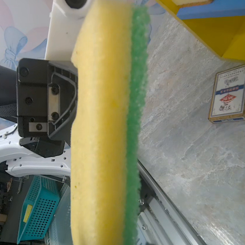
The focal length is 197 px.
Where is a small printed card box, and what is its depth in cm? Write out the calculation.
Position in the image: (231, 93)
Edges: (228, 121), (234, 67)
Span in the image = sqrt((234 - 228)**2 + (121 - 67)**2) = 54 px
Physical span ~ 9.2 cm
Depth = focal length * physical span / span in the image = 197 * 9.2 / 54 = 33.6 cm
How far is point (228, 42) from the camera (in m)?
0.365
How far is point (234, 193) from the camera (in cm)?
29.8
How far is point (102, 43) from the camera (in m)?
0.066
